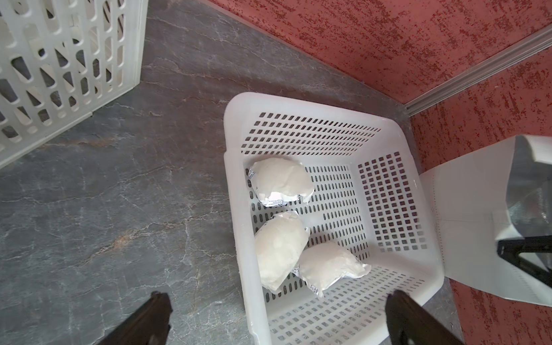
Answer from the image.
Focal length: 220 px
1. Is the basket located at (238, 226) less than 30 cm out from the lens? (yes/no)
Yes.
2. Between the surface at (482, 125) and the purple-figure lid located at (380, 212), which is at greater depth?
No purple-figure lid visible.
